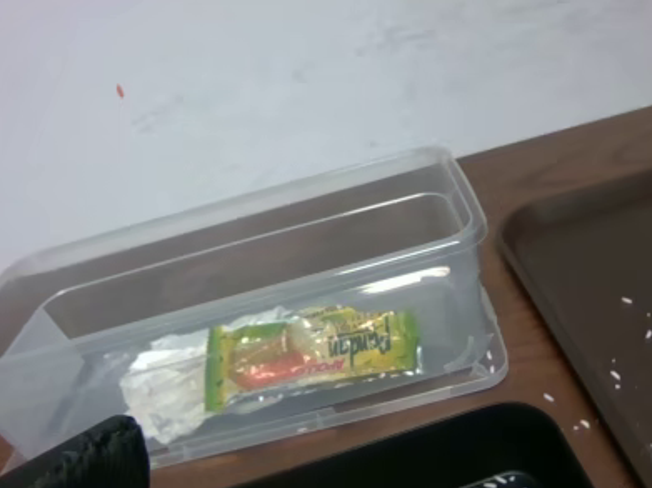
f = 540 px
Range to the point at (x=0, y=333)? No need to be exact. In this image, the depth of the point at (x=0, y=333) is roughly 38 cm.
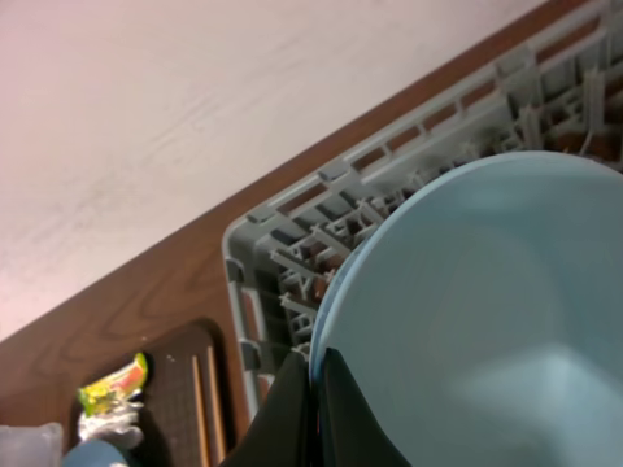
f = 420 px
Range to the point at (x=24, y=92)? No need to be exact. In this image, the depth of the point at (x=24, y=92) is roughly 43 cm.
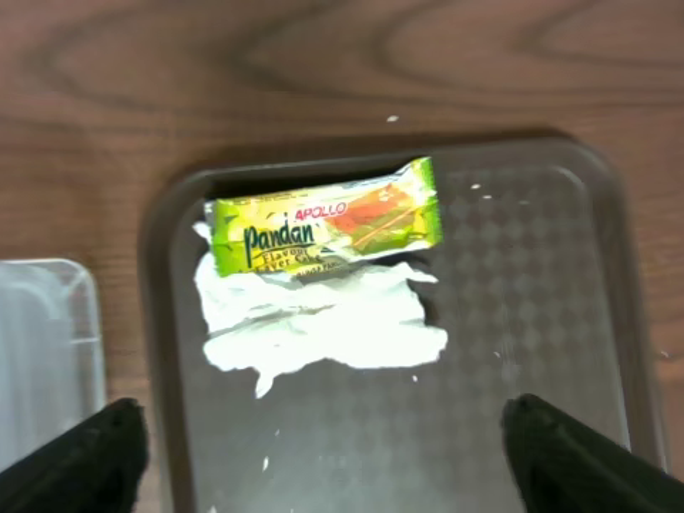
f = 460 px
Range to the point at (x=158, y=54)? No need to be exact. In this image, the depth of the point at (x=158, y=54) is roughly 28 cm.
